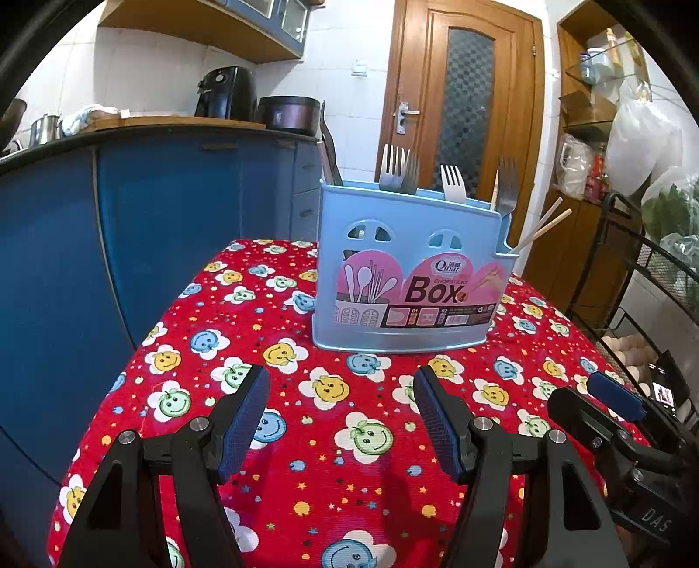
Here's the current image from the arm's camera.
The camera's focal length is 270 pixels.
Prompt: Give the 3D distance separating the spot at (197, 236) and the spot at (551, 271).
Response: About 133.9 cm.

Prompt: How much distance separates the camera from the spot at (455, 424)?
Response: About 7.5 cm.

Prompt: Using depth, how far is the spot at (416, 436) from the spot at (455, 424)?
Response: About 11.1 cm.

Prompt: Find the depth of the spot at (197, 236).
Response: About 61.1 cm.

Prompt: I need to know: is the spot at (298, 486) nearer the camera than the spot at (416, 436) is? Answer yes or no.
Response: Yes.

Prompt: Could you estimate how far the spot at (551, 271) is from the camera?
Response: About 93.5 cm.

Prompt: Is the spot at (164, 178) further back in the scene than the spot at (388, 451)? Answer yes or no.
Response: Yes.

